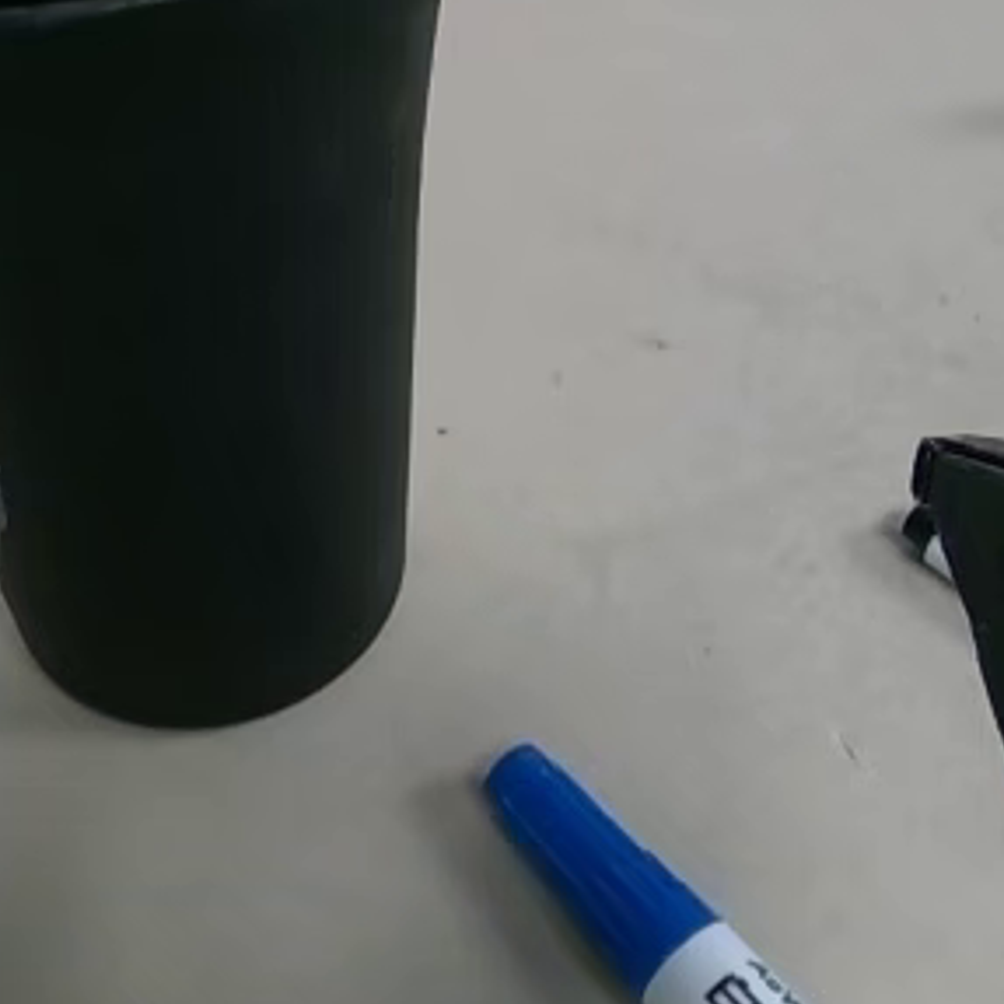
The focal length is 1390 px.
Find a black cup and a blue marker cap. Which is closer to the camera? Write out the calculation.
Black cup: pixel (85, 162), depth ~ 12.0 cm
Blue marker cap: pixel (613, 883), depth ~ 15.5 cm
Compare the depths: 12.0 < 15.5
Answer: black cup
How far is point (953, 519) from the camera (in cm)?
10.2
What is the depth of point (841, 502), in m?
0.207
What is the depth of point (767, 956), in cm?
15.8
